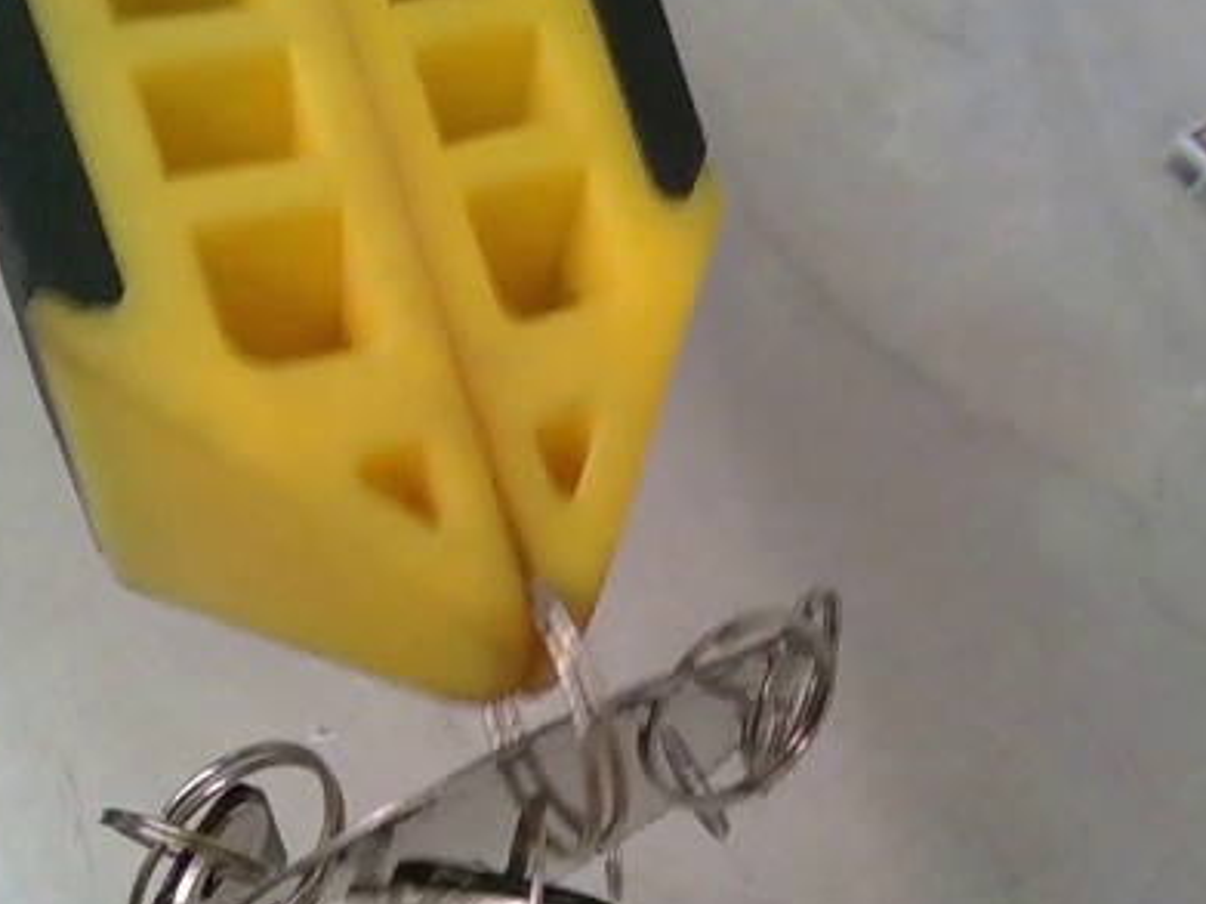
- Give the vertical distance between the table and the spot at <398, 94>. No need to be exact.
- approximately 11 inches
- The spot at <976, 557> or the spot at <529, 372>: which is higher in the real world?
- the spot at <529, 372>
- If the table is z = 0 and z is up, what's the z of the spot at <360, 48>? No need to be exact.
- approximately 11 inches
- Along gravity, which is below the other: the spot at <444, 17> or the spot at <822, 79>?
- the spot at <822, 79>
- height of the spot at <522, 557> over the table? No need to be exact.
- approximately 11 inches
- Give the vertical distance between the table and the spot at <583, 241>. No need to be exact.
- approximately 11 inches
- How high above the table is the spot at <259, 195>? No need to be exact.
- approximately 11 inches
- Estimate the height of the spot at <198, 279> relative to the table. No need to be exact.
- approximately 11 inches
